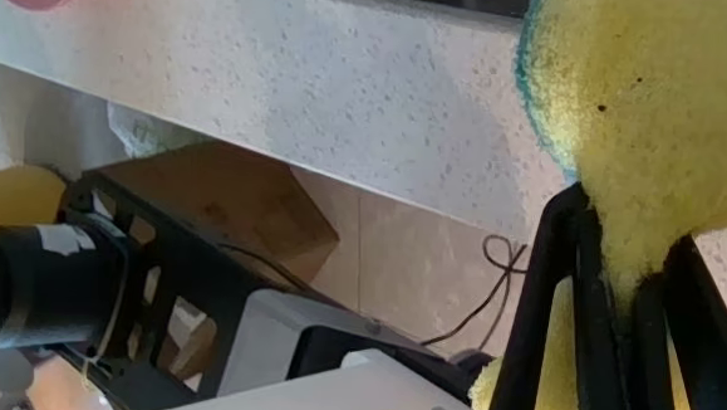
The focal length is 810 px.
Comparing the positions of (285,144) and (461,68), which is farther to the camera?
(285,144)

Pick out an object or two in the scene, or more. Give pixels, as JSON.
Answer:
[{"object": "sponge", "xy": [681, 32]}]

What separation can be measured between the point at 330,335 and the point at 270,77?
168mm

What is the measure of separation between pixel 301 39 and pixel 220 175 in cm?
131.5

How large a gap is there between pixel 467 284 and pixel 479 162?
4.045 ft

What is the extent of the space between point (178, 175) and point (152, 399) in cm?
109.8

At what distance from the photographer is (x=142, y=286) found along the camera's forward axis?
2.119ft

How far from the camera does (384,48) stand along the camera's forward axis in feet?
1.37

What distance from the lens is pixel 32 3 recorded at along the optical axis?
23.08 inches

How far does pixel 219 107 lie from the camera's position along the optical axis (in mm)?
527

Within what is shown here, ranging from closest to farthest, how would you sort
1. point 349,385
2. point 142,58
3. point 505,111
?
point 505,111 → point 349,385 → point 142,58

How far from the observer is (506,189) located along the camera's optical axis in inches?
15.10

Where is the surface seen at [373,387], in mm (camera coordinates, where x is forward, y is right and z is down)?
(473, 7, 106)

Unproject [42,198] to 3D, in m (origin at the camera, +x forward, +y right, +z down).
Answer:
(2.368, -0.829, -0.013)

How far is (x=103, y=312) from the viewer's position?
25.11 inches

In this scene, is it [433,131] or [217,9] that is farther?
[217,9]

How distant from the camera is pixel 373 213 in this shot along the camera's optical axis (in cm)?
174.9

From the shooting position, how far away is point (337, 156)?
46.3 cm
